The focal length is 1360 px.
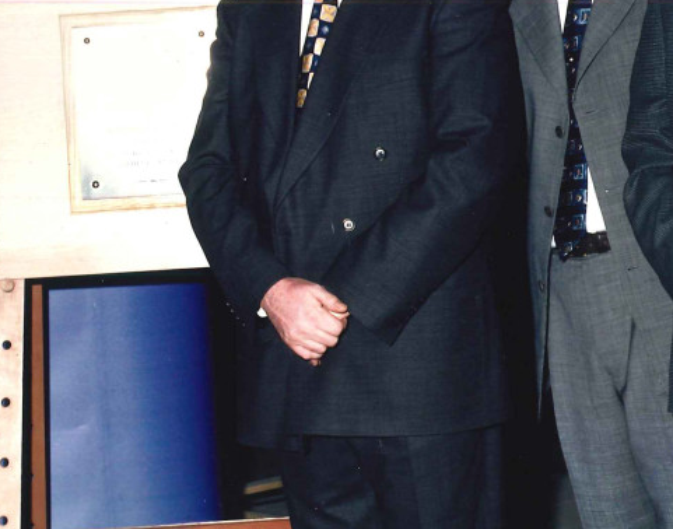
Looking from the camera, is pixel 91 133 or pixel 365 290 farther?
pixel 91 133

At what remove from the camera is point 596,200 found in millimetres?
2263

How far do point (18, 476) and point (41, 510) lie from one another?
178 mm

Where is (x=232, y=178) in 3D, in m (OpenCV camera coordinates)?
(-0.17, -0.14, 2.24)

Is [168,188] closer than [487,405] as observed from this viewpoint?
No

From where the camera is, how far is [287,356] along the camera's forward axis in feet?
6.99

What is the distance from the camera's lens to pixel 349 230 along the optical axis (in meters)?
2.09

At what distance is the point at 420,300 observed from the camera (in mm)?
2063

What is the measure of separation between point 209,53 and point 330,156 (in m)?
0.50

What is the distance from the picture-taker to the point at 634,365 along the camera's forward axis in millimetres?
2243

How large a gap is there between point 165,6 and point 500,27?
718mm

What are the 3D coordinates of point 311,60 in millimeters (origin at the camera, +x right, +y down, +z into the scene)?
(-41, -330, 2179)

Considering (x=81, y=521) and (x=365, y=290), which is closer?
(x=365, y=290)

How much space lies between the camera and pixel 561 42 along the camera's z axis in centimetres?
230

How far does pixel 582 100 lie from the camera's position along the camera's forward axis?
89.0 inches

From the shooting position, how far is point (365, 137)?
82.1 inches

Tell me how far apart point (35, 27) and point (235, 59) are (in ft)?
1.64

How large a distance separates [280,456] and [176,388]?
66 centimetres

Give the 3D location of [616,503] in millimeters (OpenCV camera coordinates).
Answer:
(464, 394, 2305)

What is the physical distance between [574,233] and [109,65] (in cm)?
93

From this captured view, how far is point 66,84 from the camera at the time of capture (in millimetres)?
2544
